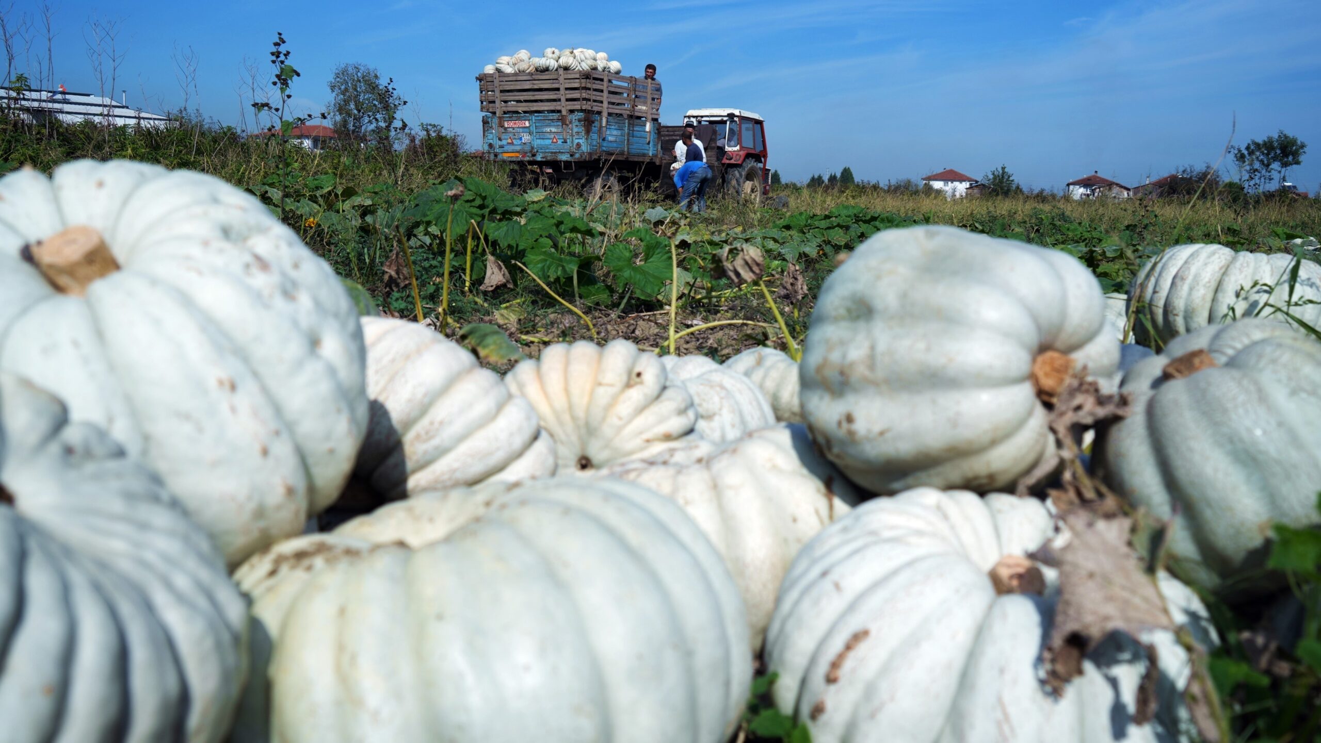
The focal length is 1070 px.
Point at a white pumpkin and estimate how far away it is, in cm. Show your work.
Location: (947, 358)
Edges: (805, 418), (1098, 289)
Size in the image = √((1098 − 805)² + (418 − 289)²) = 320 px
Actual size ≈ 37.1 cm
Distance = focal length × actual size ÷ size in the image = 1070 × 37.1 ÷ 320 = 124.1 cm
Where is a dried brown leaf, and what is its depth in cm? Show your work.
Location: (1097, 593)
Edges: (1062, 693), (1110, 519)
Size in the image = √((1110 − 1062)² + (693 − 519)²) = 180 px
Actual size ≈ 18.8 cm
Distance = focal length × actual size ÷ size in the image = 1070 × 18.8 ÷ 180 = 111.8 cm
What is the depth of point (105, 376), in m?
1.106
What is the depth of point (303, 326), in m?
1.155
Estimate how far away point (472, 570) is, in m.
1.110
